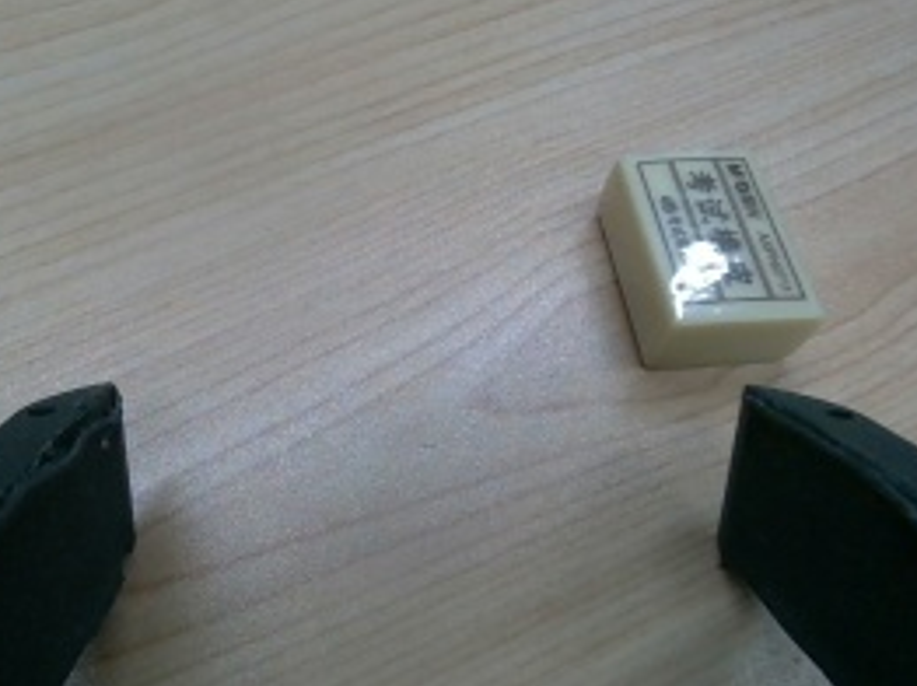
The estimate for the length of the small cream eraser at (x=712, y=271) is 1.3 in.
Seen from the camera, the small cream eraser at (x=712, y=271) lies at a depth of 4.3 in.
